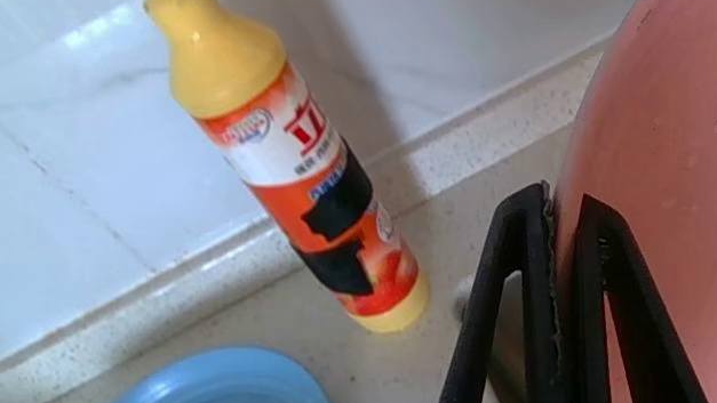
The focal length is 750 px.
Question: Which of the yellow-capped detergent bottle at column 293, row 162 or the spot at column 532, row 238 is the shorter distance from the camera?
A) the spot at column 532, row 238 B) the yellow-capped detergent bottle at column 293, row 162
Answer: A

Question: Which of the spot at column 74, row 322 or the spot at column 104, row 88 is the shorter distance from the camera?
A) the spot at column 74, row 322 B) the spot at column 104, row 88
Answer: B

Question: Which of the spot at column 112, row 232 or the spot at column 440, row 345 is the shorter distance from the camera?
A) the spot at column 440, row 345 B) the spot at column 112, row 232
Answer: A

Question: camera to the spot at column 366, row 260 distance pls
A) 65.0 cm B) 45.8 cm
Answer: B

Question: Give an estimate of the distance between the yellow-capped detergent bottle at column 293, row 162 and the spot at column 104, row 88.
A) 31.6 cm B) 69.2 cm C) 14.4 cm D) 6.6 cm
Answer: C

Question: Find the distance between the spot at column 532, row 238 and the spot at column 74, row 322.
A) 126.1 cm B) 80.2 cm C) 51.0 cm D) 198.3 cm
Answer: C

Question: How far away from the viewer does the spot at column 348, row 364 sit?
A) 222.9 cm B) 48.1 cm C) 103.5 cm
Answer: B

